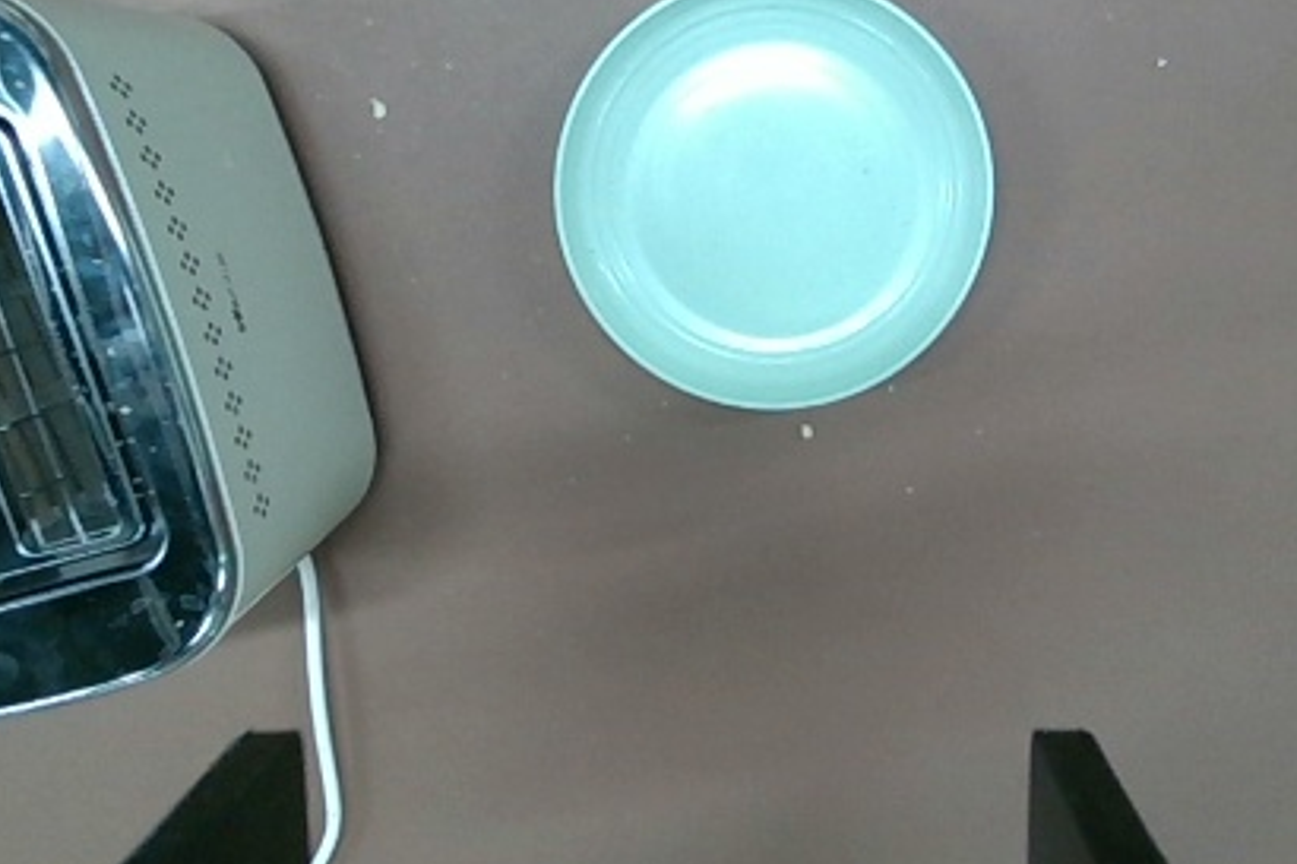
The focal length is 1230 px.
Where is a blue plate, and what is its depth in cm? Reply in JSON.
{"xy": [773, 153], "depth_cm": 57.0}
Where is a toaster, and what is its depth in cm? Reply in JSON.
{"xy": [49, 403], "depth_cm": 42.4}
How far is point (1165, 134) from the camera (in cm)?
57.5
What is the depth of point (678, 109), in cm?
56.7
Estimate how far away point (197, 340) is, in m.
0.430
